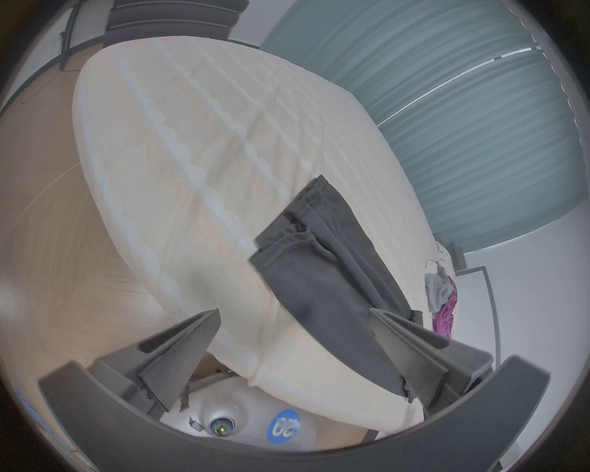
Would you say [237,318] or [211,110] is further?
[211,110]

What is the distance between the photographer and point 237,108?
17.9cm

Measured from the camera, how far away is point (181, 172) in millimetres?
117

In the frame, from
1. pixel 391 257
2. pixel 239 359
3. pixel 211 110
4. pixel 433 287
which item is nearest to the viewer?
pixel 239 359

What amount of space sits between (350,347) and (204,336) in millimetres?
186

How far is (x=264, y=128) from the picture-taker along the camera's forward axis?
7.78 inches

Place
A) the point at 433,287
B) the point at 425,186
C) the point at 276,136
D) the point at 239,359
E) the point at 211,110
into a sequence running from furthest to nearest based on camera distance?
the point at 425,186, the point at 433,287, the point at 276,136, the point at 211,110, the point at 239,359

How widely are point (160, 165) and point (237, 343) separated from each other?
167 mm

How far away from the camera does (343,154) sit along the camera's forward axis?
0.34 meters

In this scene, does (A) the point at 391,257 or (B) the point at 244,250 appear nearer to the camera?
(B) the point at 244,250

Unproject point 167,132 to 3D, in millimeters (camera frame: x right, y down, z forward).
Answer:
(-125, -103, 114)

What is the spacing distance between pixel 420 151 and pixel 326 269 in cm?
169.1

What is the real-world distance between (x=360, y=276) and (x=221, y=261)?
17.6 centimetres

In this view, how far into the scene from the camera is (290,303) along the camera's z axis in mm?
149

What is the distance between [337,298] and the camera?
0.18 meters

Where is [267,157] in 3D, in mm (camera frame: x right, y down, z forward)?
(-34, -98, 187)

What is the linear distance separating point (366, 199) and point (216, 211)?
1.036 feet

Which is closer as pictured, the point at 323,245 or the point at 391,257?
the point at 323,245

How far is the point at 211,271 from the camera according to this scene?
11.7cm

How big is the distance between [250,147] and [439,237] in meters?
2.04

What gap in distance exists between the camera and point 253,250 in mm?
143

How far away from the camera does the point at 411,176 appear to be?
1307 millimetres

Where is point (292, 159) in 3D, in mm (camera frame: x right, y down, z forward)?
(-3, -111, 216)
